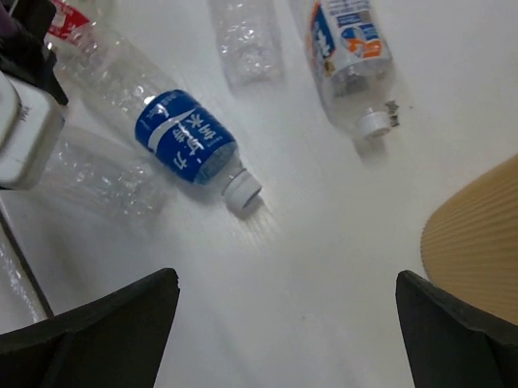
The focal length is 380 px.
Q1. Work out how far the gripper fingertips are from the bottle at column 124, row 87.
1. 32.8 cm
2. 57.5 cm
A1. 1

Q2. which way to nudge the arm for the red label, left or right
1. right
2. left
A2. 2

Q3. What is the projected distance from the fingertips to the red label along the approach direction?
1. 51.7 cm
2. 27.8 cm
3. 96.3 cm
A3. 2

